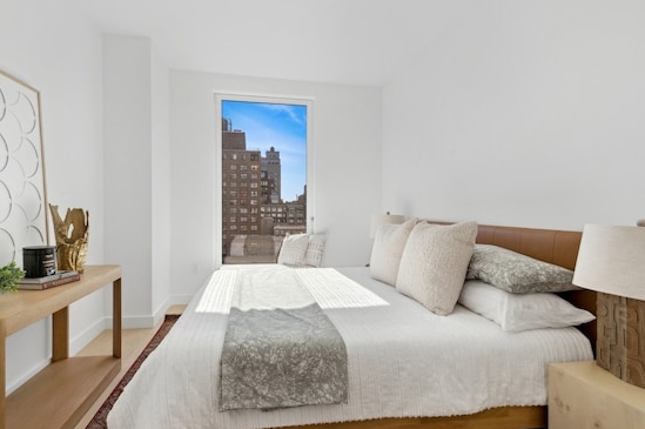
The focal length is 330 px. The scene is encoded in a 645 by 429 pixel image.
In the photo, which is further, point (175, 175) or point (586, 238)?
point (175, 175)

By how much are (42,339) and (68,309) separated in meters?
0.22

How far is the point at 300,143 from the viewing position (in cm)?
434

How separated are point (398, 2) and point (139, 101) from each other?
2455 millimetres

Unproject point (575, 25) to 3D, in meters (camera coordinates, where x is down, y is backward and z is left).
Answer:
(-1.01, -1.79, -1.33)

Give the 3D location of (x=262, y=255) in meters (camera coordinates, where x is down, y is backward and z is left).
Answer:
(0.53, -4.30, 0.79)

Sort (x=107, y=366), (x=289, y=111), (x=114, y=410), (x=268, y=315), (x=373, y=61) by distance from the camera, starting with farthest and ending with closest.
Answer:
(x=289, y=111)
(x=373, y=61)
(x=107, y=366)
(x=268, y=315)
(x=114, y=410)

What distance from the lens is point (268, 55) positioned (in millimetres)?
3403

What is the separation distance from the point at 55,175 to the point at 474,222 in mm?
2813

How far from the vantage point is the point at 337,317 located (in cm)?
167

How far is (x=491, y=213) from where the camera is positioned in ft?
7.94

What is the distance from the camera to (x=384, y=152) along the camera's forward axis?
4313 millimetres

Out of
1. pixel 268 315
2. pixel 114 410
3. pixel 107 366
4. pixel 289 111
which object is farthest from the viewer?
pixel 289 111

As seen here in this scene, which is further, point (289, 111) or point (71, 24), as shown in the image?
point (289, 111)

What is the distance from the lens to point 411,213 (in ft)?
11.7

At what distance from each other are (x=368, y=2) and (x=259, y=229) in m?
2.79

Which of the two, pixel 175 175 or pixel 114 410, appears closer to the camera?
pixel 114 410

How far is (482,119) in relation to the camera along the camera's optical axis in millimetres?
2493

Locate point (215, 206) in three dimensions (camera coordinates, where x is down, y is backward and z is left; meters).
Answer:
(-0.11, -4.04, 1.33)

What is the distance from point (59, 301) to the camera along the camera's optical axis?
1.59 metres

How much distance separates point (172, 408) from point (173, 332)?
326mm

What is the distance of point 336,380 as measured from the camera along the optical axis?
4.33ft

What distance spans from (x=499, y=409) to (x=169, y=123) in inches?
155
